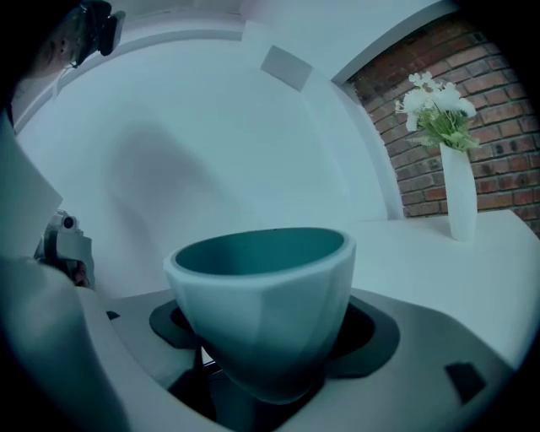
Q: i need the depth for the surface at (353, 181)
Report lengths in meters.
A: roughly 0.462 metres
Q: i need the depth for the surface at (307, 126)
Report lengths in meters.
A: roughly 0.474 metres
Q: i need the depth for the surface at (331, 180)
Report lengths in meters.
A: roughly 0.492 metres
